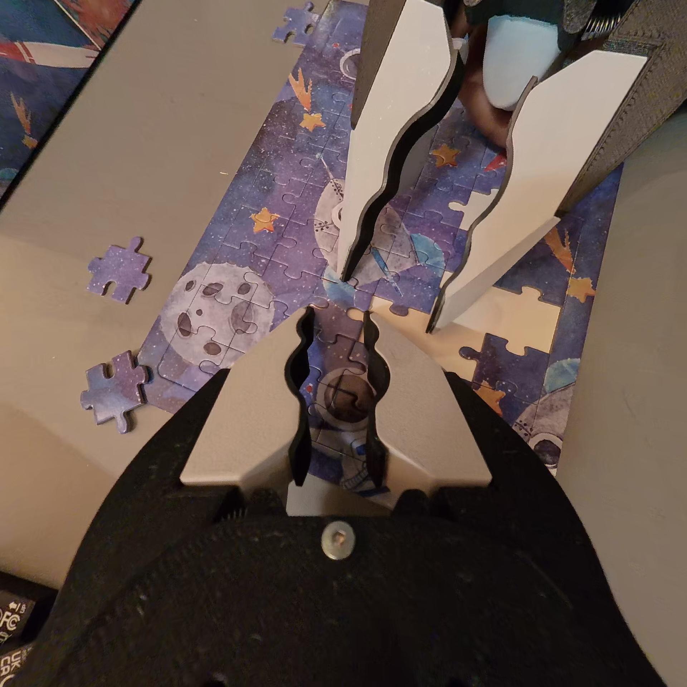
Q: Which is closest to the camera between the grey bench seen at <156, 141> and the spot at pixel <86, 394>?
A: The spot at pixel <86, 394>, it seems.
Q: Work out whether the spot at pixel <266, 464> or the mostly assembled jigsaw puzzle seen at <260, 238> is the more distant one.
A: The mostly assembled jigsaw puzzle seen at <260, 238> is further away.
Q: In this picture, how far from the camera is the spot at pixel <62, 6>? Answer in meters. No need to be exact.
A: 0.18 metres, roughly.
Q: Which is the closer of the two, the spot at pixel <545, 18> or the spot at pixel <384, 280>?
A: The closer one is the spot at pixel <545, 18>.
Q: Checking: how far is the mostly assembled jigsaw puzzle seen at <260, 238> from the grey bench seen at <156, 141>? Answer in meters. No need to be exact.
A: Roughly 0.10 metres.
